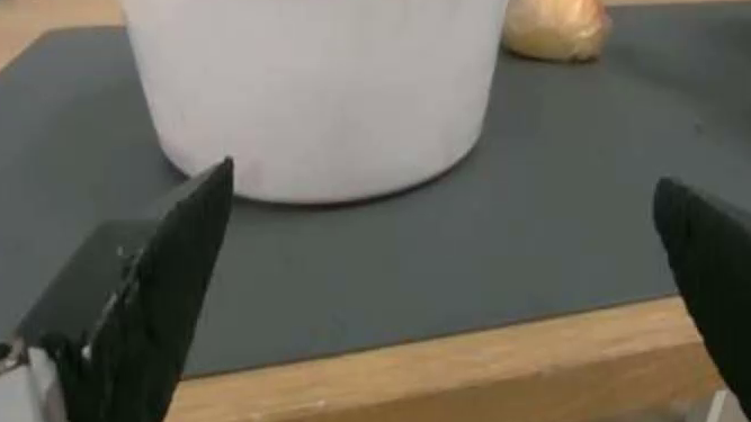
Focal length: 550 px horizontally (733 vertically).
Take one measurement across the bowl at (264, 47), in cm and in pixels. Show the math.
Physical size ≈ 18.4 cm
Opposite edges: (131, 47), (498, 47)
Size in the image = 498 − 131 = 367 px
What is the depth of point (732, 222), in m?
0.101
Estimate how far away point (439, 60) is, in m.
0.261
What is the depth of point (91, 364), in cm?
7.7
